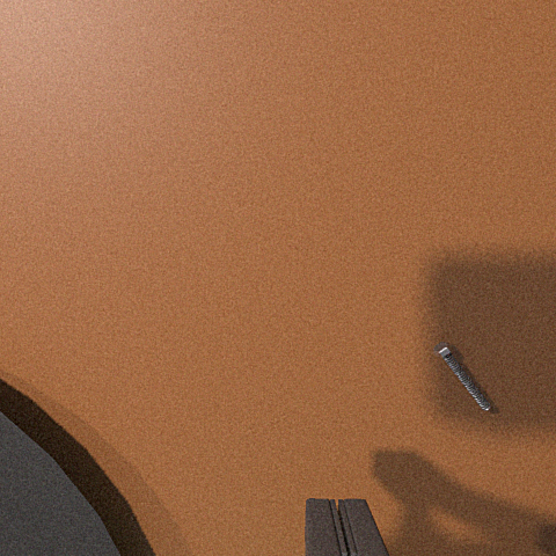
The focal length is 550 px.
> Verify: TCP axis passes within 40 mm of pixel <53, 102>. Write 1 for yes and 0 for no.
0
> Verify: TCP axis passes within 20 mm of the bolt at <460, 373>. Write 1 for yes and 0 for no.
0
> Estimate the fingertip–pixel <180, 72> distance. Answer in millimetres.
Roughly 115 mm.
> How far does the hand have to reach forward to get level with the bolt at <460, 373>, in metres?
0.060 m ahead.
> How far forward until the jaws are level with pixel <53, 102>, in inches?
About 2.1 in.
